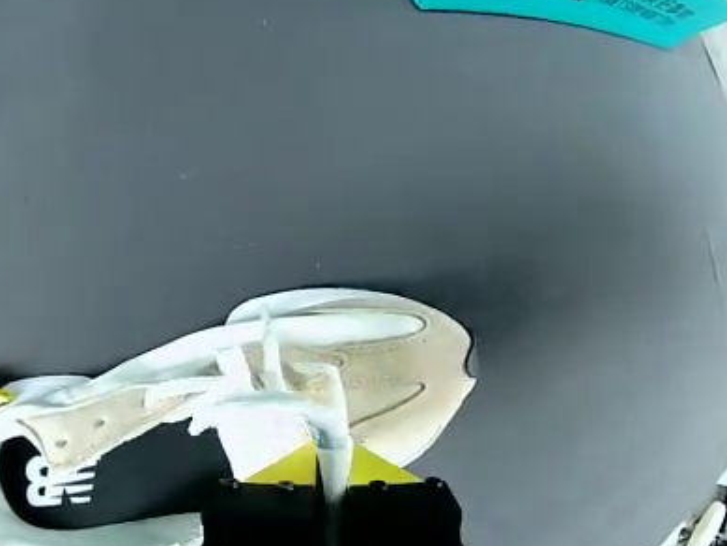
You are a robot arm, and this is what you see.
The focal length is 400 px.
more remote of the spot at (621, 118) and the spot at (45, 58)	the spot at (621, 118)
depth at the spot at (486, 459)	24.5 centimetres
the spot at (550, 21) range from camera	26.0 centimetres
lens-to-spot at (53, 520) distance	13.0 centimetres
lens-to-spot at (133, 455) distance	15.8 centimetres
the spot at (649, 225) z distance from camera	28.9 centimetres
